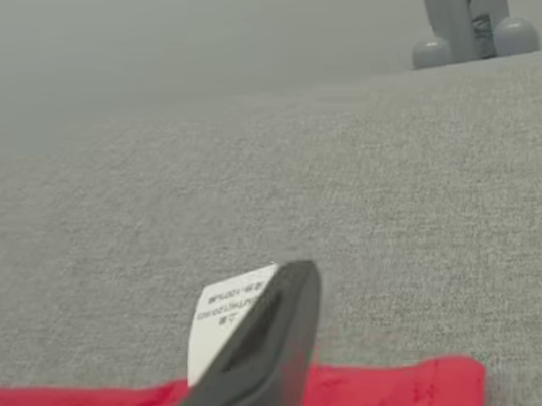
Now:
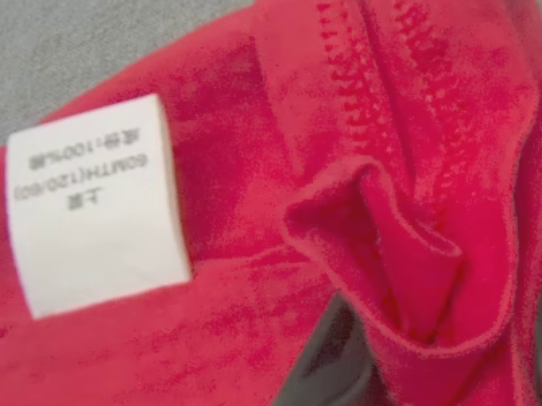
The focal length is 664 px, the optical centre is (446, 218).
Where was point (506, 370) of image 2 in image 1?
moved
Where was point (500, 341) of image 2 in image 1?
moved
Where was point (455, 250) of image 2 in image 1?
moved
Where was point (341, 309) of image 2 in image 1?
moved
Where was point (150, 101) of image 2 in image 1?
moved
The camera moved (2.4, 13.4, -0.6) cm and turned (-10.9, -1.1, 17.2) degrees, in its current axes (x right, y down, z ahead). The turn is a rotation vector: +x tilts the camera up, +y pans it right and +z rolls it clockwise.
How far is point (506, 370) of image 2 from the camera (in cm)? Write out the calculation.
In image 1: it moved, so can't triangulate
Depth ≈ 8.0 cm
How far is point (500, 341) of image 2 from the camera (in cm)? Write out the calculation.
In image 1: it moved, so can't triangulate
Depth ≈ 8.2 cm
